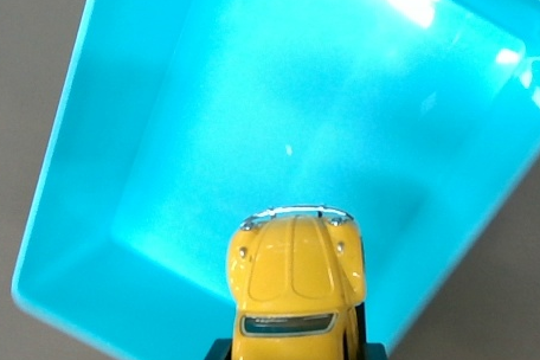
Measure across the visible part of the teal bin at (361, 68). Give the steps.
Actual span ≈ 26.0 cm
Edge pixels: (64, 90), (499, 205)
Apparent span = sqrt((499 - 64)^2 + (205 - 90)^2) = 450 px
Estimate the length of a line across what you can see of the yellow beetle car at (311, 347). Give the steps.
Actual span ≈ 4.0 cm
Edge pixels: (232, 347), (359, 347)
Apparent span = 359 - 232 = 127 px
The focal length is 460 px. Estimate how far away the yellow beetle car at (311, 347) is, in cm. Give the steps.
Distance from the camera = focal length * actual span / apparent span = 460 * 4.0 / 127 = 14.5 cm
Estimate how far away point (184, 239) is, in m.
0.400
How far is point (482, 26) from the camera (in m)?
0.306
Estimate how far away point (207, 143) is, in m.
0.367
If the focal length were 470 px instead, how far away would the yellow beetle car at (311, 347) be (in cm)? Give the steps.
Distance from the camera = focal length * actual span / apparent span = 470 * 4.0 / 127 = 14.8 cm
